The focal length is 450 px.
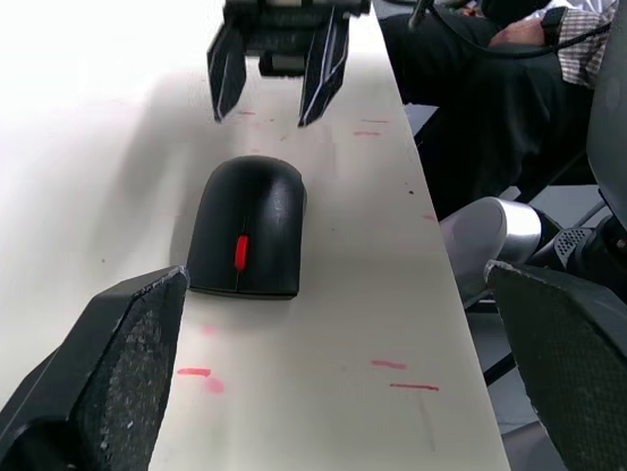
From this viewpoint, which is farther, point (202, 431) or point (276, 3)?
point (276, 3)

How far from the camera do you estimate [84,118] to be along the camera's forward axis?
31.8cm

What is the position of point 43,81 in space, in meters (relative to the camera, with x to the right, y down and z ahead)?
(-0.221, -0.126, 0.352)

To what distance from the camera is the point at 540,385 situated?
83 millimetres

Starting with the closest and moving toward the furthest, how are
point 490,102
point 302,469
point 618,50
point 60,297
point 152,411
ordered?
point 152,411
point 302,469
point 60,297
point 618,50
point 490,102

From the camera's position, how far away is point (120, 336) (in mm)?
65

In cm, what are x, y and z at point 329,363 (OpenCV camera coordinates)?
(0.7, 5.9, 20.4)

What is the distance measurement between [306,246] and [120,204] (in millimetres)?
113

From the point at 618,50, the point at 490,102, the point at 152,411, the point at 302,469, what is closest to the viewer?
the point at 152,411

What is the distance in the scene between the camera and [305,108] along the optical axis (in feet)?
0.663

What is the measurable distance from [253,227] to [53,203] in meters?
0.126

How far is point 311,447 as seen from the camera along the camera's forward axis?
0.581 ft

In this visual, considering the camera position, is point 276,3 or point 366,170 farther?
point 366,170

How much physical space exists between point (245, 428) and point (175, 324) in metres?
0.105

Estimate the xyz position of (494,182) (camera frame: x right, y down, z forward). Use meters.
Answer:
(0.352, -0.104, 0.877)

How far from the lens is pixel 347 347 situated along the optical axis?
21.2 cm

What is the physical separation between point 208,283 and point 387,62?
1.065ft

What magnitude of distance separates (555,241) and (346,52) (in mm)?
266

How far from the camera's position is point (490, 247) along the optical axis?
0.458m

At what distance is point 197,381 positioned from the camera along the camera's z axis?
0.190 meters

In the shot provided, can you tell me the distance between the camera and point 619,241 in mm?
320

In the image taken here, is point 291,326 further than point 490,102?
No

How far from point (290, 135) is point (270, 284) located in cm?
14.9
